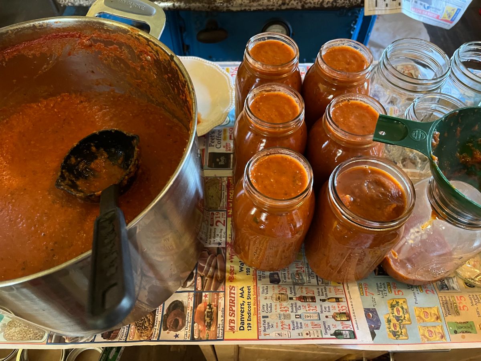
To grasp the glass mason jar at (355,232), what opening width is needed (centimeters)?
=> ~11.7 centimeters
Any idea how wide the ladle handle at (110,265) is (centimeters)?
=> ~3.5 centimeters
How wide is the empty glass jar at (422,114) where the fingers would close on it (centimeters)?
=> ~8.2 centimeters
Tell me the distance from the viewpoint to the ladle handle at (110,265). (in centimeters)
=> ~37.5 centimeters
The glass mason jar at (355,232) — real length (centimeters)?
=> ~17.4 centimeters
